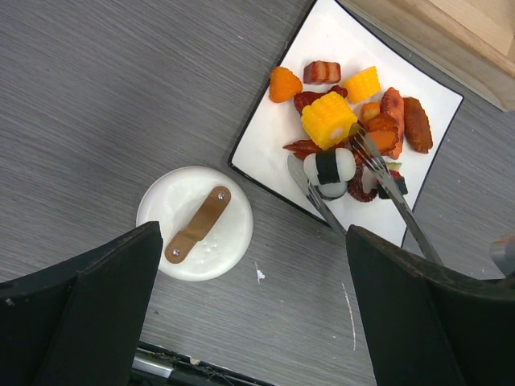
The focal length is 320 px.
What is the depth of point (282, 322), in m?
0.33
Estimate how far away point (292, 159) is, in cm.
32.2
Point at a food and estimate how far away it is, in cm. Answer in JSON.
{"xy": [417, 130], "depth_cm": 34.8}
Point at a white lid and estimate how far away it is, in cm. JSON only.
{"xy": [175, 196], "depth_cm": 28.1}
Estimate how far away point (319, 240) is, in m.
0.34
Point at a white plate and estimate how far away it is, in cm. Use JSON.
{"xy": [330, 35], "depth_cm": 33.6}
